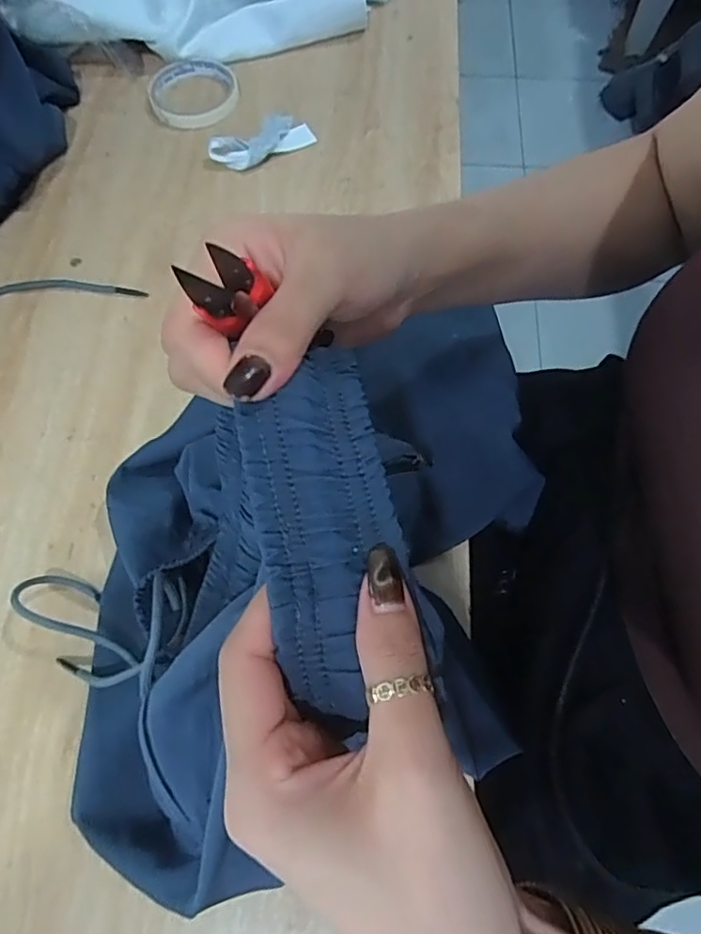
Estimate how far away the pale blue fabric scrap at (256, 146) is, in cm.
55.7
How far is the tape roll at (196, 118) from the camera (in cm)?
59.3
